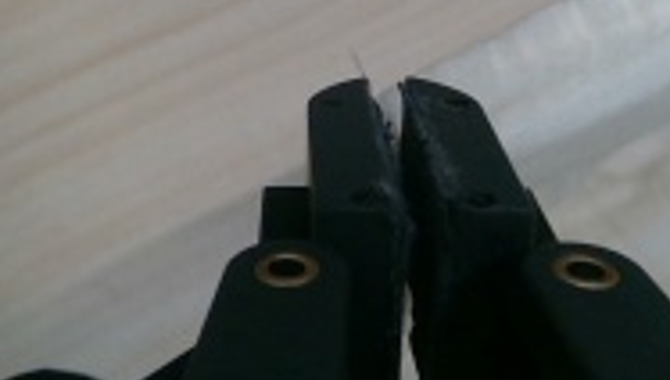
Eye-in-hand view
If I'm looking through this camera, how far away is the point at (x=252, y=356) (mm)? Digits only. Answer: 63
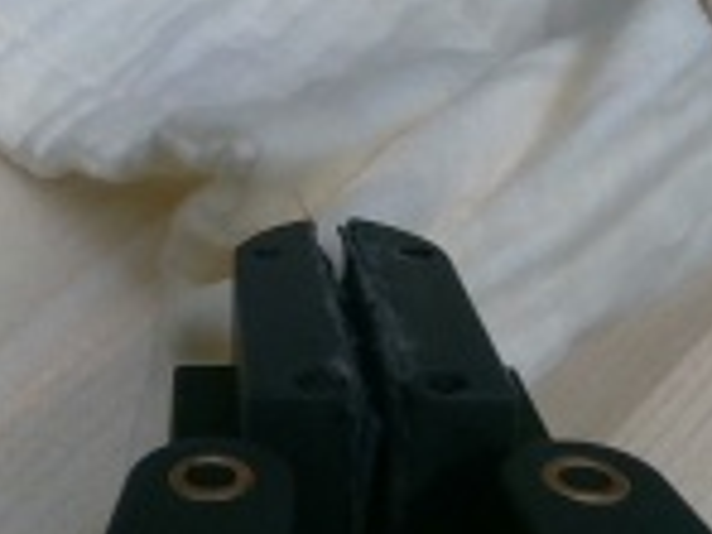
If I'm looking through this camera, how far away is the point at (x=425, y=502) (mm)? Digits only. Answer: 74
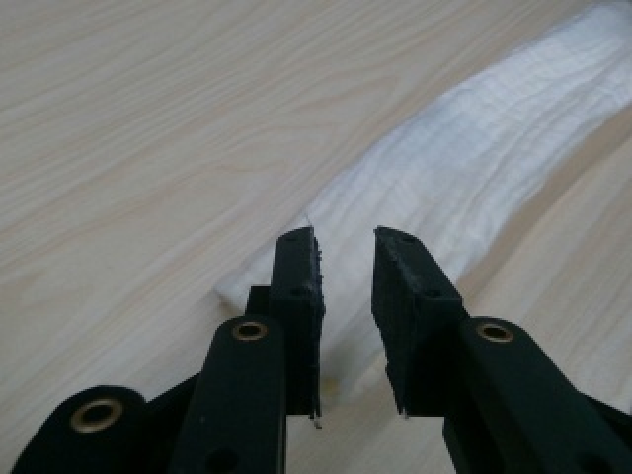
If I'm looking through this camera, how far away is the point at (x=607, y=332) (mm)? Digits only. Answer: 169
